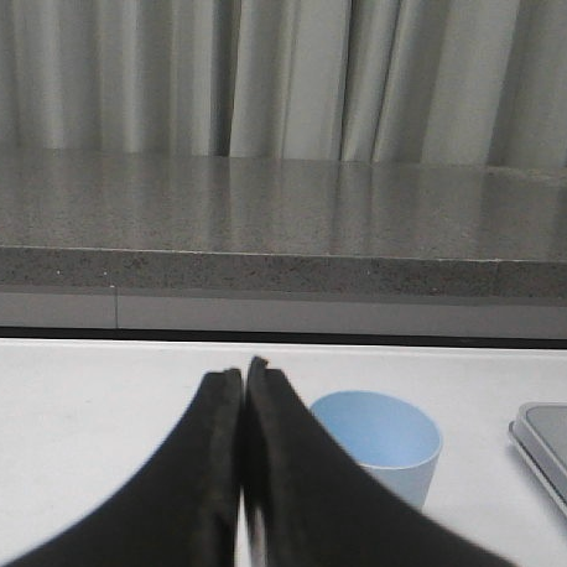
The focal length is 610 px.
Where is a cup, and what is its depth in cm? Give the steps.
Location: (378, 441)
Endpoints: (335, 392), (433, 472)
Apparent size = √((433 − 335)² + (472 − 392)²) = 127 px
Real size ≈ 7.9 cm
Depth = focal length × real size ÷ apparent size = 610 × 7.9 ÷ 127 = 37.9 cm
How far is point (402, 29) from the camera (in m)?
1.067
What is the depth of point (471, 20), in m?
1.110
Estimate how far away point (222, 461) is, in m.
0.087
